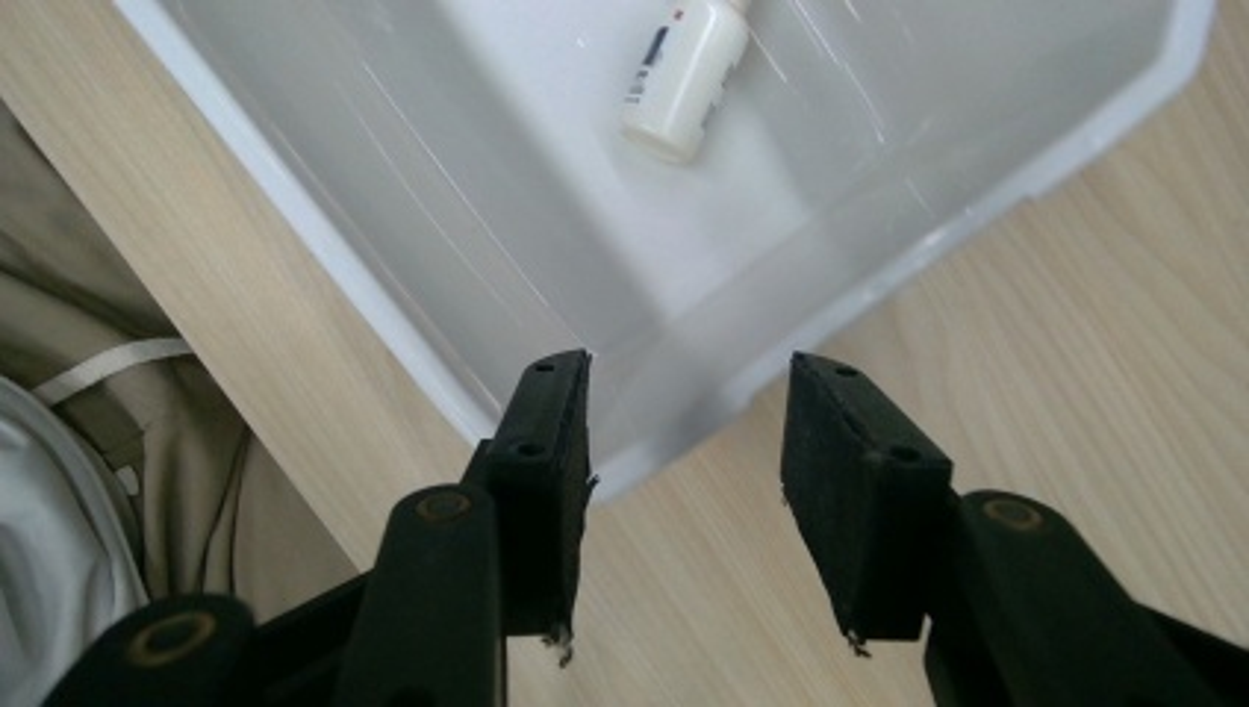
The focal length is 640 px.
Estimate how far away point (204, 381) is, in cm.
37.1
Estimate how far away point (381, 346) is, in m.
0.264
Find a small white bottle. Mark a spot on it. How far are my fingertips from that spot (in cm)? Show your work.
Where the fingertips would meet: pixel (674, 390), depth ≈ 11.2 cm
Small white bottle: pixel (699, 39), depth ≈ 22.9 cm
Ahead = object depth − fingertip depth = 22.9 − 11.2 = 11.7 cm
Right of the fingertips ≈ 1.8 cm
Down from the fingertips ≈ -11.9 cm
Straight-line distance = √(ahead² + right² + down²) = √(11.7² + 1.8² + (-11.9)²) = 16.8 cm
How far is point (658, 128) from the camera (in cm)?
23.3
